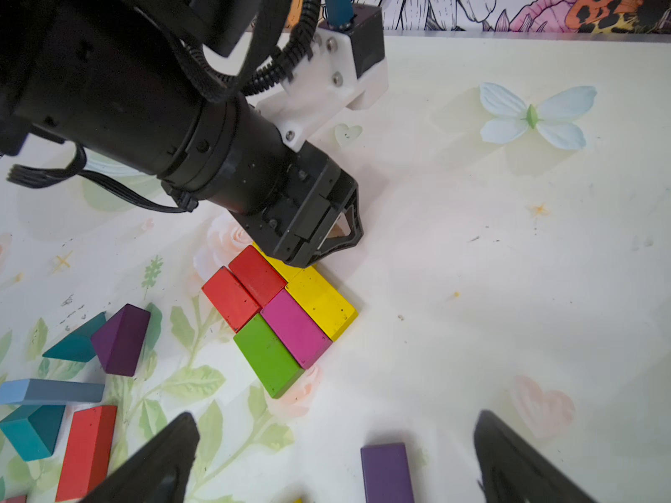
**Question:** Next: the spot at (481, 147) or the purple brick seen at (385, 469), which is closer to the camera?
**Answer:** purple brick seen at (385, 469)

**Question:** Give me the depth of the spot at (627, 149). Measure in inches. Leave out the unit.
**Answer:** 9.9

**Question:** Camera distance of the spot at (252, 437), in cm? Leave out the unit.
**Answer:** 21.4

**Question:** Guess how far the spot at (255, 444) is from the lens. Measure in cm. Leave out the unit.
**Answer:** 21.1

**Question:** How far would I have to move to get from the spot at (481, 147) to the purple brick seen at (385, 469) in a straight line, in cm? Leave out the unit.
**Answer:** 27.6

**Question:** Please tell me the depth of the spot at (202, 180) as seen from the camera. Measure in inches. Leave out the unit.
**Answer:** 5.5

